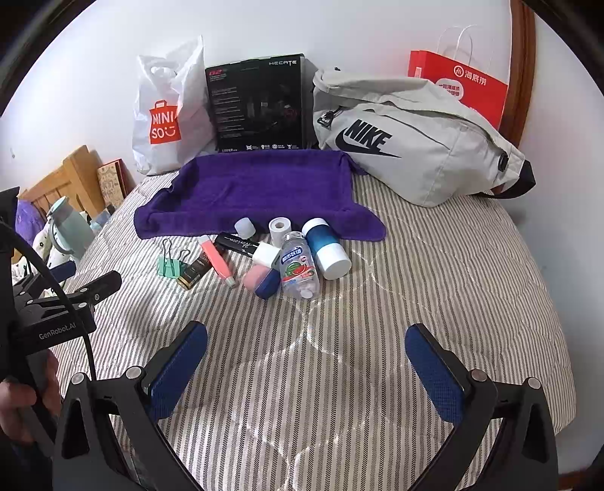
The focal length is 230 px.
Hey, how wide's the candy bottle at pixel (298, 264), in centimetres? 3.9 centimetres
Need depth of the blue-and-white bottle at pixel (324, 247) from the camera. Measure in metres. 0.265 metres
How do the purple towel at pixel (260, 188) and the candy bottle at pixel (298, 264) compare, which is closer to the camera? the candy bottle
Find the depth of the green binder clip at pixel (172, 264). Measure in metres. 0.280 metres
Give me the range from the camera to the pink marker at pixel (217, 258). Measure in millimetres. 278 millimetres
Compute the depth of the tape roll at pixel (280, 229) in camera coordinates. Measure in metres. 0.290 metres
